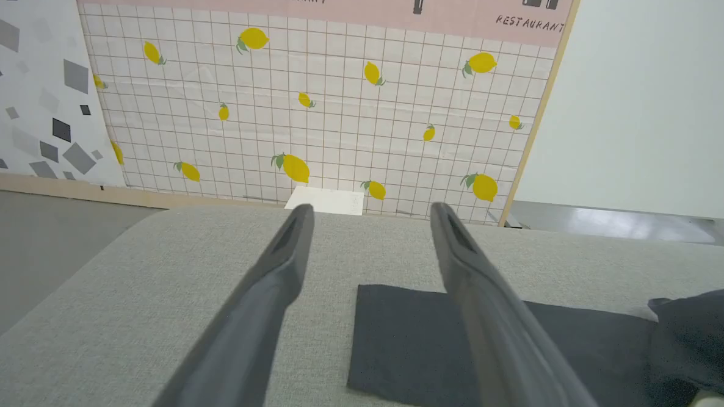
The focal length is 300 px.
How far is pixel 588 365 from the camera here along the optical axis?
0.243 metres

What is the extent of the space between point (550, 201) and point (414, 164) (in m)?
0.620

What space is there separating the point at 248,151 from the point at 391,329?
2.573ft

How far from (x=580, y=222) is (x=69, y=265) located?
163.8 centimetres

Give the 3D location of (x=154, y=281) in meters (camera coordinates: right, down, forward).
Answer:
(-0.209, 0.079, 0.298)

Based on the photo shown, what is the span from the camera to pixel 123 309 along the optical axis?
267 mm

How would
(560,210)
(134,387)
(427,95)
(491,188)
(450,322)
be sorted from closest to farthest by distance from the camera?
(134,387) < (450,322) < (427,95) < (491,188) < (560,210)

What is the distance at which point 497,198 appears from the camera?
943mm

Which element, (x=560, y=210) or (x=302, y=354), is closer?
(x=302, y=354)

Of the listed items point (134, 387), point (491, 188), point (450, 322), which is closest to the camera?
point (134, 387)

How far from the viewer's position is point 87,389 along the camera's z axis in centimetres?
20.3

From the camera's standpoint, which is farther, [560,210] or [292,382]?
[560,210]

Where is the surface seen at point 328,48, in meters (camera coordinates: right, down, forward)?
(-0.088, -0.401, 0.750)

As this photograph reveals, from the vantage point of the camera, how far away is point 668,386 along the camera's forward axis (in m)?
0.228

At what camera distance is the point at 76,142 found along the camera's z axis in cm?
88.8

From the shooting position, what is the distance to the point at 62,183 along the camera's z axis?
3.179ft

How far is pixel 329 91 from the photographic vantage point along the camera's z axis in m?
0.802

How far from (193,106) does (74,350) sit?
30.08 inches

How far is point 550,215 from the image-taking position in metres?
1.123

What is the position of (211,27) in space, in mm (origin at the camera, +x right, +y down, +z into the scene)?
(-383, -450, 727)

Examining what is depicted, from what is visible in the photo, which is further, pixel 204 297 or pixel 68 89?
pixel 68 89

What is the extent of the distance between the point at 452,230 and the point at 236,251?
0.990 ft

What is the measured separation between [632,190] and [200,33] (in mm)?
1537
